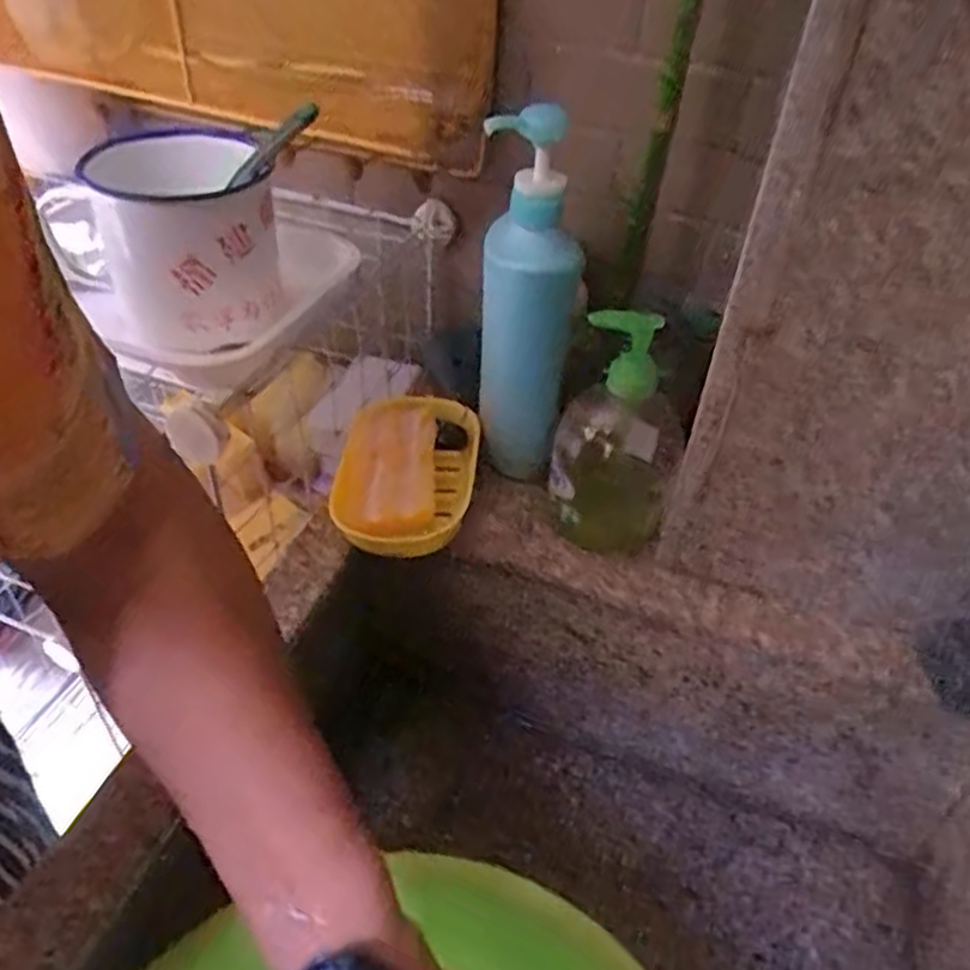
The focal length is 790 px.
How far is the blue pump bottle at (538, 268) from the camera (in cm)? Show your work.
Edge pixels: (536, 102), (528, 479)
Real span ≈ 25.4 cm
Span in the image = √((536 − 528)² + (479 − 102)²) = 377 px
Distance = focal length × real span / span in the image = 790 × 25.4 / 377 = 53.2 cm
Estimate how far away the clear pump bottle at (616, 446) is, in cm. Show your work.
Edge pixels: (653, 313), (590, 550)
Real span ≈ 16.1 cm
Span in the image = √((653 − 590)² + (550 − 313)²) = 245 px
Distance = focal length × real span / span in the image = 790 × 16.1 / 245 = 51.9 cm
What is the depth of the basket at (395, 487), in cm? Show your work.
Edge pixels: (403, 396), (403, 558)
Real span ≈ 11.6 cm
Span in the image = 558 − 396 = 162 px
Distance = focal length × real span / span in the image = 790 × 11.6 / 162 = 56.6 cm
